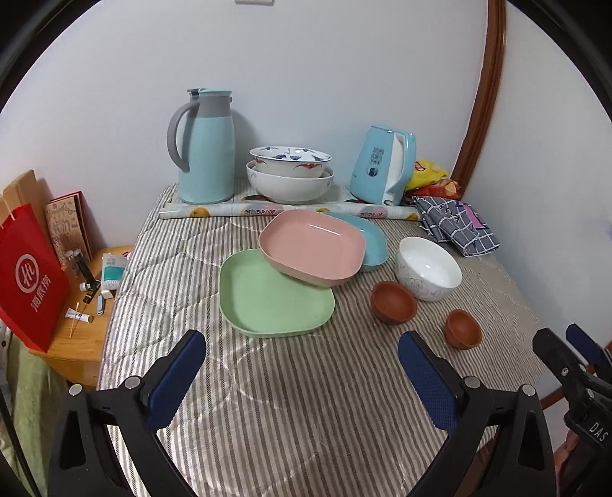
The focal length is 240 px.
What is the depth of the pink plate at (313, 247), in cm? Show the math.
Actual size ≈ 14.3 cm
Edge pixels: (264, 229), (361, 264)
Size in pixels = √((361 − 264)² + (264 − 229)²) = 103 px
Depth = focal length × actual size / size in pixels = 240 × 14.3 / 103 = 33.3 cm
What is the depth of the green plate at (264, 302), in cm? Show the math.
Actual size ≈ 14.3 cm
Edge pixels: (219, 273), (316, 327)
Size in pixels = √((316 − 219)² + (327 − 273)²) = 111 px
Depth = focal length × actual size / size in pixels = 240 × 14.3 / 111 = 30.9 cm
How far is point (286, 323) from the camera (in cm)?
28.3
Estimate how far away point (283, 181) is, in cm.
41.5
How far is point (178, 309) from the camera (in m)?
0.273
